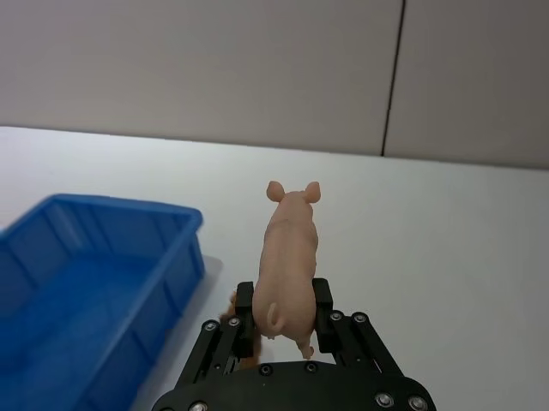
Could you estimate how far point (190,275) is from the camera? about 319 millimetres
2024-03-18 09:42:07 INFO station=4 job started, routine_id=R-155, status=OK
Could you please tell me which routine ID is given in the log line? R-155
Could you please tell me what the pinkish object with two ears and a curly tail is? A toy pig
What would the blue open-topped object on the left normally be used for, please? Storing or carrying things
Depth of point (114,276) from the viewer? about 350 millimetres
Is point (181,390) more in the foreground than the pink pig near (290,243)? yes
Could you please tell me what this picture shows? A black gripper is holding a pink toy pig above a white surface, with an open blue plastic bin on the left.
What distance is point (171,262) from the camera at? about 270 millimetres
